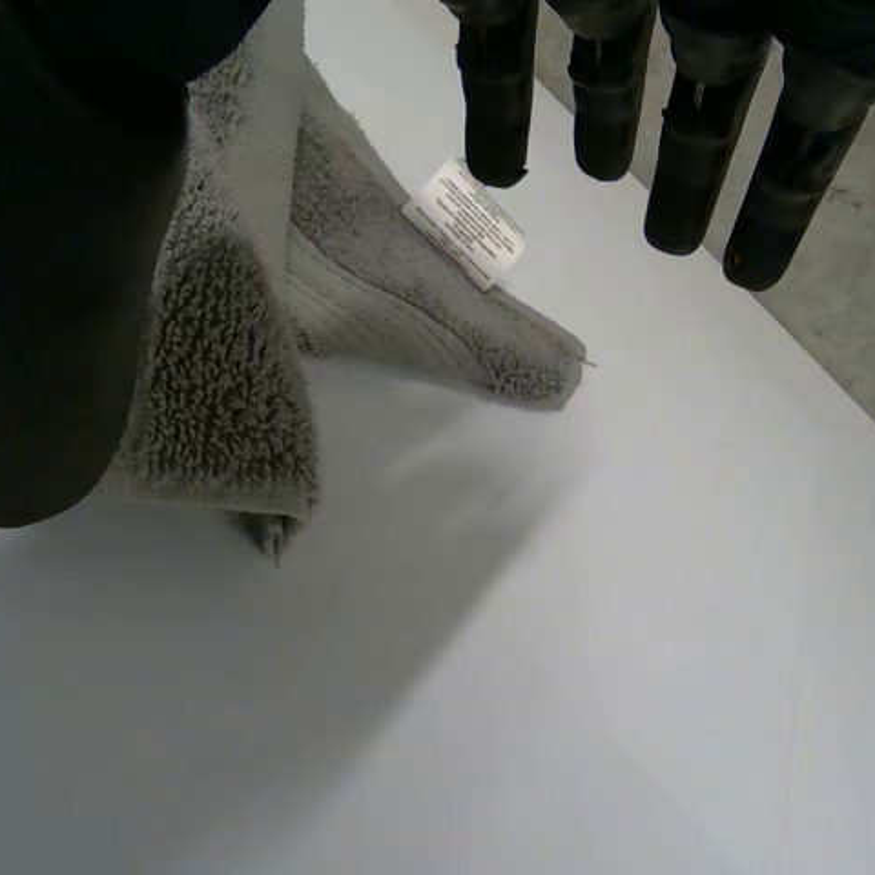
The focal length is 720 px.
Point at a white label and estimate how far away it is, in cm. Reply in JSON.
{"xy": [469, 223], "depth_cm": 28.6}
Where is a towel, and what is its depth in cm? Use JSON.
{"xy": [347, 256], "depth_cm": 25.2}
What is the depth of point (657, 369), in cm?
37.9
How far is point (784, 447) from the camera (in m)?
0.44
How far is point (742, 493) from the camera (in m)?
0.35
